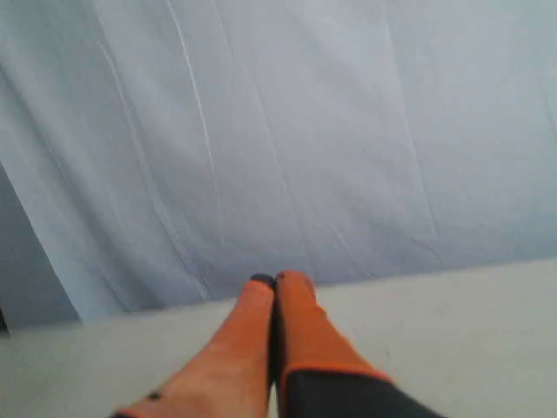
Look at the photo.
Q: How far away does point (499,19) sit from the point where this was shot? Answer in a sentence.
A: Seen from the camera, point (499,19) lies at a depth of 69.7 centimetres.
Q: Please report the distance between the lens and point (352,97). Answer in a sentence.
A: In camera coordinates, point (352,97) has a depth of 77.8 centimetres.
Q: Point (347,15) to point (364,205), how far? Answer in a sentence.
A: The estimated distance from point (364,205) to point (347,15) is 34.3 centimetres.
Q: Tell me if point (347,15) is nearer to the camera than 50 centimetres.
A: no
